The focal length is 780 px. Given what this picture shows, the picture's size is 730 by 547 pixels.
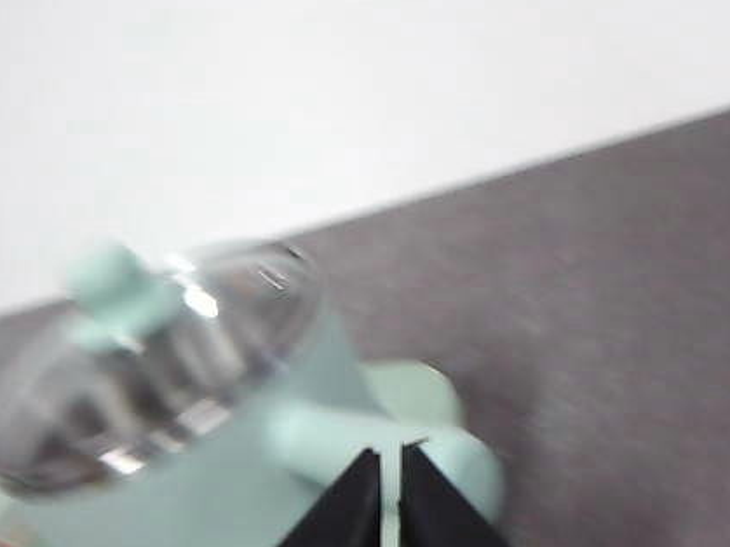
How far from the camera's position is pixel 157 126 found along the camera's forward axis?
2.702ft

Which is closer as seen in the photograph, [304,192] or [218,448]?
[218,448]

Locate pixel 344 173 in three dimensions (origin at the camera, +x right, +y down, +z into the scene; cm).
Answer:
(-2.1, -10.1, 79.0)

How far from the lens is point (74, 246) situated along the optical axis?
945 millimetres

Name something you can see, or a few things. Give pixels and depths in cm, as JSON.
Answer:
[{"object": "steamer", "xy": [218, 499], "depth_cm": 28.0}, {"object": "lid", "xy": [155, 366], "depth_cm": 32.2}]

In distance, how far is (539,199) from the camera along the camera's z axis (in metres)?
0.665

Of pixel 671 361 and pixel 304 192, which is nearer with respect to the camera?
pixel 671 361

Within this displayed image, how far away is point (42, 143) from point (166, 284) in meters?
0.615

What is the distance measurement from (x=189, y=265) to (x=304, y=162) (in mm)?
433

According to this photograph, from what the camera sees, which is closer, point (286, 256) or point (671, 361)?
point (286, 256)

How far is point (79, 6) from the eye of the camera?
30.64 inches

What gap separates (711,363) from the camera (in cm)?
40.1

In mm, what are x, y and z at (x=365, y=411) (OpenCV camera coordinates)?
(0, 59, 334)

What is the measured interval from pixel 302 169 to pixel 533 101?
242mm

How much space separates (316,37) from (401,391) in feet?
1.429

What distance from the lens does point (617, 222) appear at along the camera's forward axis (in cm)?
57.4

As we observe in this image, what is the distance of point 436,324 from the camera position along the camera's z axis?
553mm

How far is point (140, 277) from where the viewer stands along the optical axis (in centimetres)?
33.1
